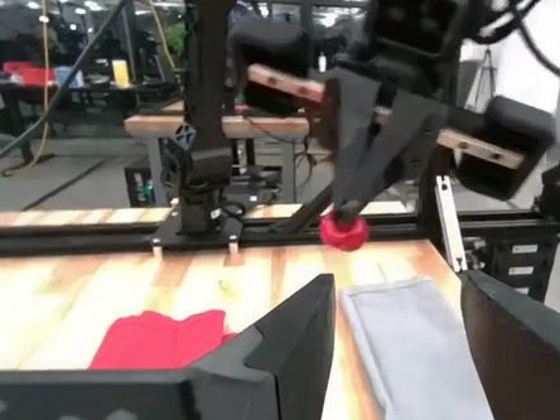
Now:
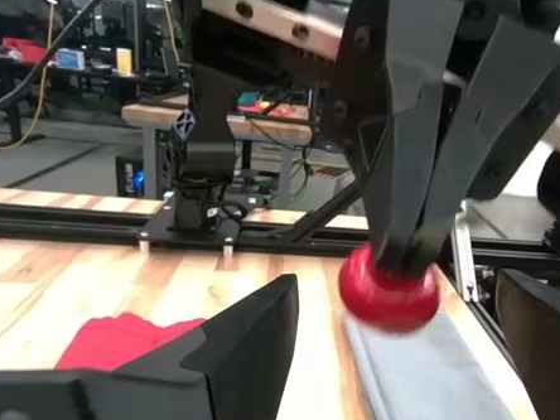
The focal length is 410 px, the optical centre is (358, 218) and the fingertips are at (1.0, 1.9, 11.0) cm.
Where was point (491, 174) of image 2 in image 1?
[410, 166]
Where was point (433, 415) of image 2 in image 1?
[422, 379]
